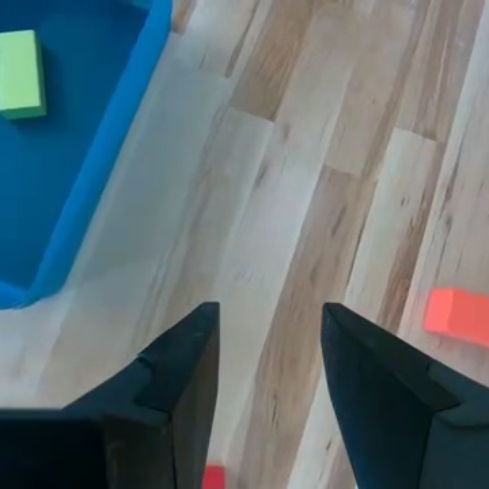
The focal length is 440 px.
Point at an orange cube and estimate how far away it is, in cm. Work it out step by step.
Position in the image: (477, 319)
Opposite edges: (476, 342), (488, 298)
Span in the image = sqrt((488 - 476)**2 + (342 - 298)**2) = 46 px
Real span ~ 3.1 cm
Depth = focal length * real span / span in the image = 440 * 3.1 / 46 = 29.7 cm
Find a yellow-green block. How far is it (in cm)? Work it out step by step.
Position in the image: (15, 45)
Opposite edges: (15, 31), (22, 117)
Span in the image = sqrt((22 - 15)**2 + (117 - 31)**2) = 86 px
Real span ~ 6.3 cm
Depth = focal length * real span / span in the image = 440 * 6.3 / 86 = 32.2 cm
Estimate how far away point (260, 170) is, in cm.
32.8
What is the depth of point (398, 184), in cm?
33.3
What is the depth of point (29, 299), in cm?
25.1
